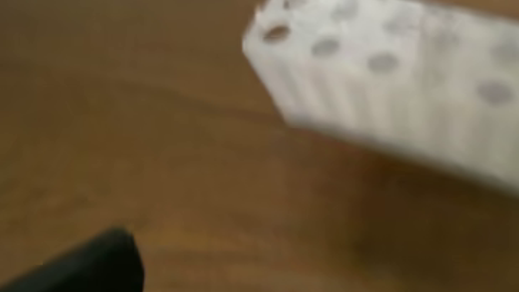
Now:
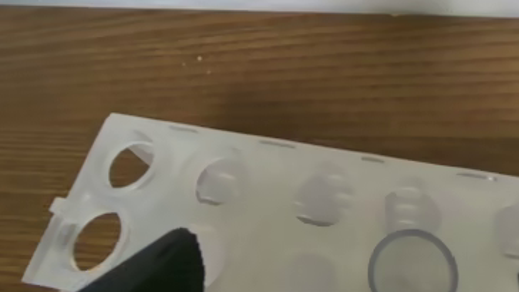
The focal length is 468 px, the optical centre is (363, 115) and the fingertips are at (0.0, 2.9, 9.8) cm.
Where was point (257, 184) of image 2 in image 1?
[364, 16]
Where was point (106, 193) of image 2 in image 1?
[283, 12]
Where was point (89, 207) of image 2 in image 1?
[273, 18]
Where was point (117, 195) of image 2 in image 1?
[288, 14]
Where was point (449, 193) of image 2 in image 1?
[468, 27]
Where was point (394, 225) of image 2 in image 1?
[434, 39]
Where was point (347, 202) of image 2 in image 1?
[411, 28]
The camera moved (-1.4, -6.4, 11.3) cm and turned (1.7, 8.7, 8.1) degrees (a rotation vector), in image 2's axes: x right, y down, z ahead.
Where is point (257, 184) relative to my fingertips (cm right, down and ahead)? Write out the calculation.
Same point in image 1: (364, 16)
Lens distortion: small
With the camera's turn undone = (364, 16) rotated by (-1.7, -8.7, -8.1) degrees = (280, 35)
Parallax in y = 35 - 184 = -149 px
Pixels from centre = 35 - 115 = -80 px
Depth = (focal length · move down - pixels from centre · move ahead) / parallax = (468 · (-6.4) - (-80) · 11.3) / (-149) = (-2995.2 - (-904)) / (-149) = -2091.2 / (-149) = 14.0 cm
Right of the camera = (x - centre x) · depth / focal length = (257 - 363) · 14.0 / 468 = -3.2 cm
Down from the camera = (y - centre y) · depth / focal length = (184 - 115) · 14.0 / 468 = 2.1 cm
From the fingertips = (right, down, depth) - fingertips = (-3.2, 2.1, 14.0) - (0.0, 2.9, 9.8) = (-3.2, -0.8, 4.2) cm
Would closing now pinch that exact spot? no
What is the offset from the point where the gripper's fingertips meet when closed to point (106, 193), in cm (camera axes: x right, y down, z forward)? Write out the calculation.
Same point in image 1: (283, 12)
Lens distortion: small
With the camera's turn undone = (283, 12) rotated by (-1.7, -8.7, -8.1) degrees = (195, 40)
Parallax in y = 40 - 193 = -153 px
Pixels from centre = 40 - 115 = -75 px
Depth = (focal length · move down - pixels from centre · move ahead) / parallax = (468 · (-6.4) - (-75) · 11.3) / (-153) = (-2995.2 - (-847.5)) / (-153) = -2147.7 / (-153) = 14.0 cm
Right of the camera = (x - centre x) · depth / focal length = (106 - 363) · 14.0 / 468 = -7.7 cm
Down from the camera = (y - centre y) · depth / focal length = (193 - 115) · 14.0 / 468 = 2.3 cm
From the fingertips = (right, down, depth) - fingertips = (-7.7, 2.3, 14.0) - (0.0, 2.9, 9.8) = (-7.7, -0.6, 4.2) cm
Would closing now pinch that exact spot? no
